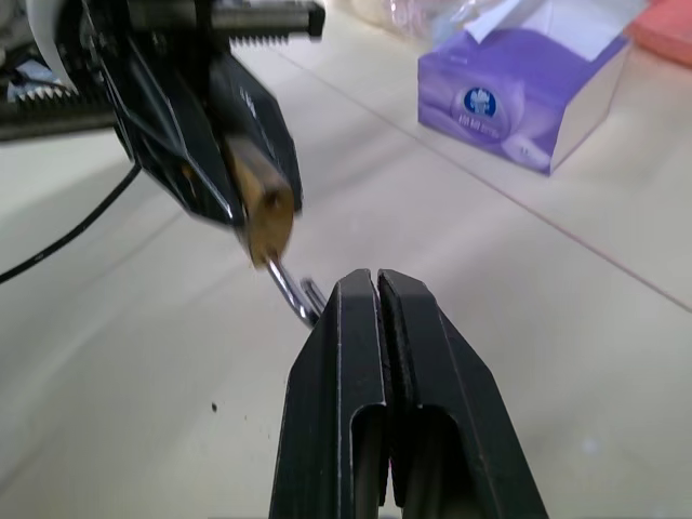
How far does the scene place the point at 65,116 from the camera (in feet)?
0.42

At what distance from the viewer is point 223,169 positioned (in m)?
0.10

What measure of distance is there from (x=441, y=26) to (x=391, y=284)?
1.236 ft

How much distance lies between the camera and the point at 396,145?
335 mm

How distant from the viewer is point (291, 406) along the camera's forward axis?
0.204 feet

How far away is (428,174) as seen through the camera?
310 millimetres

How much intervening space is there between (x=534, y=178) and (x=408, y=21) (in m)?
0.23

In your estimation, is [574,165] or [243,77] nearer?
[243,77]

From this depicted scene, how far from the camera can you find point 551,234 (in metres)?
0.26

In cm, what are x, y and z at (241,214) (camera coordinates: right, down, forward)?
(-2.3, -1.0, 9.9)

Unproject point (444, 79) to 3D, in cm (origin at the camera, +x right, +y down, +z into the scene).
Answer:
(7.5, -13.0, 30.6)

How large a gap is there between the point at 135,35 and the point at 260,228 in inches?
2.74

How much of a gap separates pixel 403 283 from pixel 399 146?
0.879 feet

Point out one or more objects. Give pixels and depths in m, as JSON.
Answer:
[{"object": "thin silvery shackle", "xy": [289, 291], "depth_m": 0.113}]

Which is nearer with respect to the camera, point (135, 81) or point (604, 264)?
point (135, 81)

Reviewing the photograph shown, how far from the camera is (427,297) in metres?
0.08

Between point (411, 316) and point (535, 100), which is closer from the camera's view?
point (411, 316)

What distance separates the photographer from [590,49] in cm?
27.3
